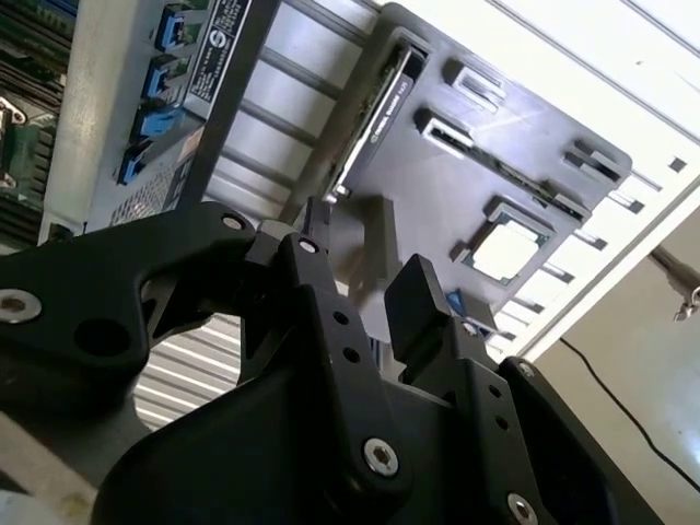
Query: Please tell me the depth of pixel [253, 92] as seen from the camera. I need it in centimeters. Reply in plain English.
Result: The range from the camera to pixel [253, 92] is 30.9 cm.
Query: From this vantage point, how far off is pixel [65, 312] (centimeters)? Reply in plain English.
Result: In camera coordinates, pixel [65, 312] has a depth of 6.3 cm.
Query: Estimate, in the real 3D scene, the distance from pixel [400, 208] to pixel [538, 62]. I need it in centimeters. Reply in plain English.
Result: The segment joining pixel [400, 208] and pixel [538, 62] has a length of 13.9 cm.
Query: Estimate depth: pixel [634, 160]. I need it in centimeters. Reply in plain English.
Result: The estimated depth of pixel [634, 160] from the camera is 32.5 cm.
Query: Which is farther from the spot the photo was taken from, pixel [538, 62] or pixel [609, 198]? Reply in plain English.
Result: Looking at pixel [538, 62] and pixel [609, 198], the one further back is pixel [609, 198].
